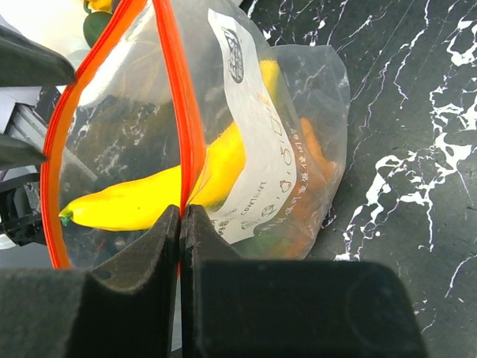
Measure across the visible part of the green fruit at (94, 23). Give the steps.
Actual size ≈ 4.3 cm
Endpoints: (85, 38), (102, 12)
Size in the image = √((102 - 85)² + (38 - 12)²) = 31 px
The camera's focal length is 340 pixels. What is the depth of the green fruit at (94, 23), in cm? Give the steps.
Depth = focal length · actual size / size in the image = 340 · 4.3 / 31 = 47.2 cm
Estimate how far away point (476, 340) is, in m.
0.276
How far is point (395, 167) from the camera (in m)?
0.317
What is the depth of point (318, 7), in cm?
36.6
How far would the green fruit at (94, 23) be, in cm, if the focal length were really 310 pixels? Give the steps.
Depth = focal length · actual size / size in the image = 310 · 4.3 / 31 = 43.0 cm
